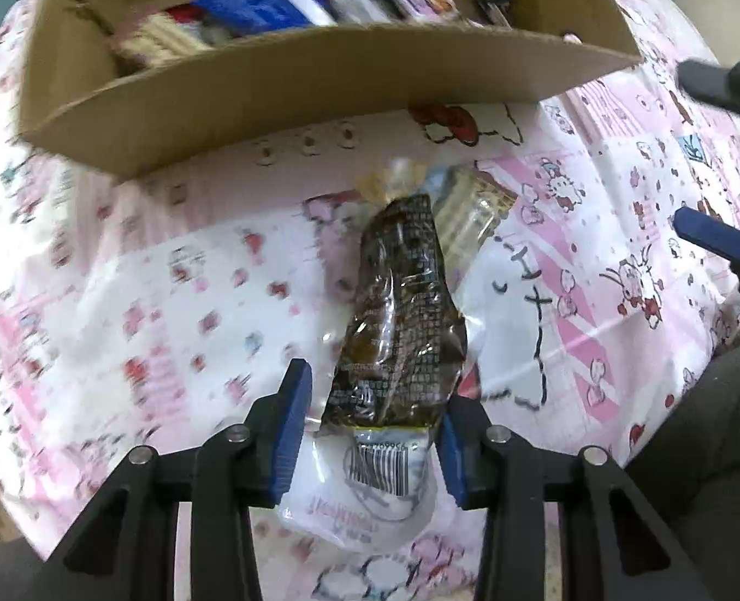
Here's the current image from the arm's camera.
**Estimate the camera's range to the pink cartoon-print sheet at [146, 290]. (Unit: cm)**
13.6 cm.

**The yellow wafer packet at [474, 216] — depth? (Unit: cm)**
14.1 cm.

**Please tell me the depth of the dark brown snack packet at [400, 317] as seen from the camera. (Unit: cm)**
11.3 cm.

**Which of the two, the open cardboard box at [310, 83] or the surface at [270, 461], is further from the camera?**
The open cardboard box at [310, 83].

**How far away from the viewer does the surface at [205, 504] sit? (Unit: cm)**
5.2 cm.

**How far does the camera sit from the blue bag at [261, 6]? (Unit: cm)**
11.3 cm.

